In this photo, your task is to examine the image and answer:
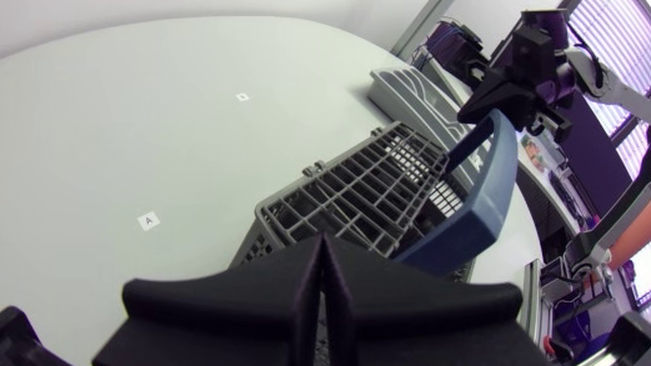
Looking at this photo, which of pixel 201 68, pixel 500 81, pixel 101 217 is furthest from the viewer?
pixel 201 68

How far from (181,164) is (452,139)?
53.2cm

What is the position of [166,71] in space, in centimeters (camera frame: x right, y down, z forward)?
(-22.9, -15.7, 33.9)

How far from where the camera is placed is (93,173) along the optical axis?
0.692ft

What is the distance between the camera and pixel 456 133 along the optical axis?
0.621 meters

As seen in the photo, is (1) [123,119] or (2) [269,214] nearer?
(2) [269,214]

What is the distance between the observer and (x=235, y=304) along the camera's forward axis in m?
0.038

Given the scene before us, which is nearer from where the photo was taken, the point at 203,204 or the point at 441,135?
the point at 203,204

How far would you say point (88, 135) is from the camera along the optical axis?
225 mm

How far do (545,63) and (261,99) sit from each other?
384mm

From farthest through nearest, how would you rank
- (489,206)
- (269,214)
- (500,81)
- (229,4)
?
(229,4) > (500,81) > (269,214) > (489,206)

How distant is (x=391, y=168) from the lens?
0.795 ft

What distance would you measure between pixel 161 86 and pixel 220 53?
15.0cm

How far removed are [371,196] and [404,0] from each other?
126.4 centimetres

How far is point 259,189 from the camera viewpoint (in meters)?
0.309

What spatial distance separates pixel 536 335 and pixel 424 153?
15.83 inches

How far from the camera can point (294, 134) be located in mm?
393

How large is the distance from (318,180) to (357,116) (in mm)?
348

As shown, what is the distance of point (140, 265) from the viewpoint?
19.6 cm

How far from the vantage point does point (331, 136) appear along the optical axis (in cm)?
43.4

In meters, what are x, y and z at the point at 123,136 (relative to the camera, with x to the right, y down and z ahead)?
(-0.222, -0.047, 0.251)

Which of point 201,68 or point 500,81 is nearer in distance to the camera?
point 500,81

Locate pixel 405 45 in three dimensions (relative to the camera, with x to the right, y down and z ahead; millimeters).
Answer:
(297, -502, 926)
